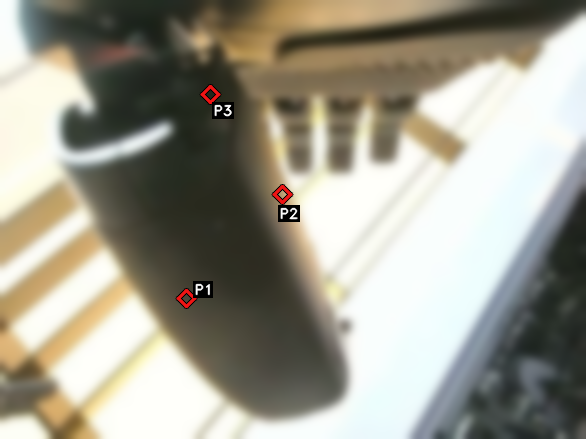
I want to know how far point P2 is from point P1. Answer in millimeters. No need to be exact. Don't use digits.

twenty-seven millimetres

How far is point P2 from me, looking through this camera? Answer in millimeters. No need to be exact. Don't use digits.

sixty-six millimetres

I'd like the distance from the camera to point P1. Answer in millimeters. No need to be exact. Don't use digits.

sixty-four millimetres

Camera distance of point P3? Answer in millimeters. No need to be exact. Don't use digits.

forty-nine millimetres

